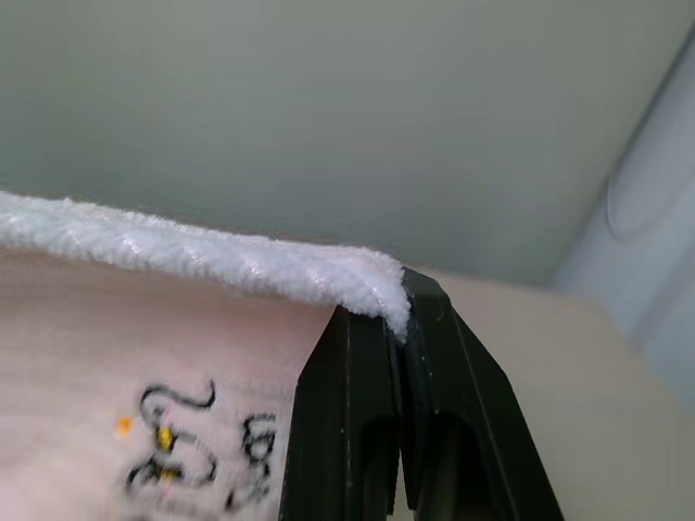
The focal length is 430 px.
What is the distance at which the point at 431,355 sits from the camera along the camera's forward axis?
66mm

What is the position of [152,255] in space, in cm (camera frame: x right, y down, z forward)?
(-3.2, -0.1, 7.3)

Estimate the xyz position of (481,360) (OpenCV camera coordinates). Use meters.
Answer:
(0.022, 0.016, 0.067)

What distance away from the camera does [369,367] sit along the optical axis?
0.06m

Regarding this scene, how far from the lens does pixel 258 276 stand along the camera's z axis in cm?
7.6

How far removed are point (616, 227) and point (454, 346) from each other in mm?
828

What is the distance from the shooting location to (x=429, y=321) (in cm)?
7.0

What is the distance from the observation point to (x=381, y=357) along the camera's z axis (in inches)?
2.61

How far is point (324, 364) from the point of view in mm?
68

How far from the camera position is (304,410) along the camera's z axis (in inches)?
2.47

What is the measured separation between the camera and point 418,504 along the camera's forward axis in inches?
2.65

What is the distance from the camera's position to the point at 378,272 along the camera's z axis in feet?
0.26

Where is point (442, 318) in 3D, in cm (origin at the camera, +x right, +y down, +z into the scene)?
(1.6, 1.0, 7.1)
